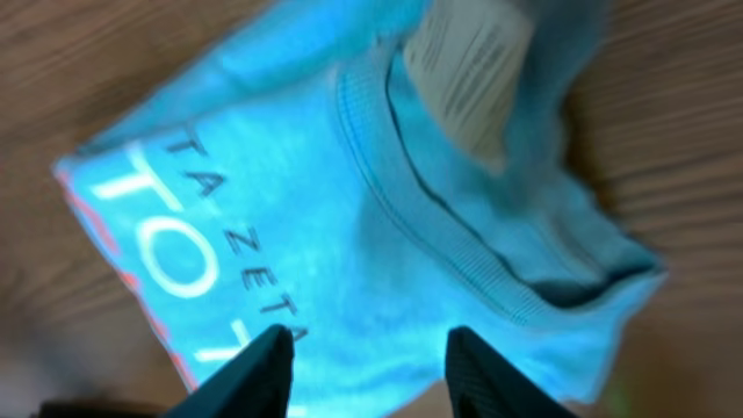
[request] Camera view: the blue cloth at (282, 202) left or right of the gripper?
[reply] left
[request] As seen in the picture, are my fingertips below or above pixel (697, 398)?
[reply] Above.
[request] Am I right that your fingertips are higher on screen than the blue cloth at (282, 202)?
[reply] No.
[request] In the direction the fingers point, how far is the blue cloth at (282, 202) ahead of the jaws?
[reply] About 57 mm.
